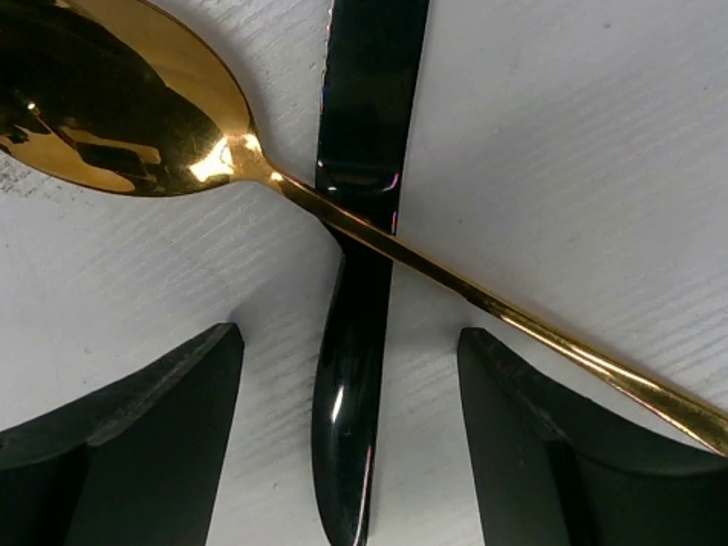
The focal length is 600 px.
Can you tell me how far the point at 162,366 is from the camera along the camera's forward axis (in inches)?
4.40

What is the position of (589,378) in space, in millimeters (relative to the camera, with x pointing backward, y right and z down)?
(-151, 58, 27)

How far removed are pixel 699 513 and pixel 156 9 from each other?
11.0 cm

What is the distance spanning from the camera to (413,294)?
0.469ft

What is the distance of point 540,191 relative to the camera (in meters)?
0.133

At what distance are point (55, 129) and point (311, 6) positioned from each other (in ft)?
0.178

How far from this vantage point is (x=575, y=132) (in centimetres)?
12.7

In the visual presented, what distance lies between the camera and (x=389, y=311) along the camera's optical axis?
145 mm

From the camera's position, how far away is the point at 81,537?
0.069 metres

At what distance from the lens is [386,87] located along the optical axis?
0.122 m

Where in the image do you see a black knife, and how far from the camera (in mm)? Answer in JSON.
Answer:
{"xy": [369, 201], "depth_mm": 132}

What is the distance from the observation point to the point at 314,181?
0.430ft

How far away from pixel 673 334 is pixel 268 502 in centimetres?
11.8

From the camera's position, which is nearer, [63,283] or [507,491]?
[507,491]

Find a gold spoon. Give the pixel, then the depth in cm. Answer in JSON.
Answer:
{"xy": [94, 84], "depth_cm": 10.9}

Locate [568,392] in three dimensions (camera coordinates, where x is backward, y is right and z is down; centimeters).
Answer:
(-9.9, 3.4, 2.0)

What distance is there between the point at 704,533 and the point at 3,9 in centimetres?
12.3

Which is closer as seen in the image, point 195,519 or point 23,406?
point 195,519

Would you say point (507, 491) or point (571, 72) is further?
point (571, 72)
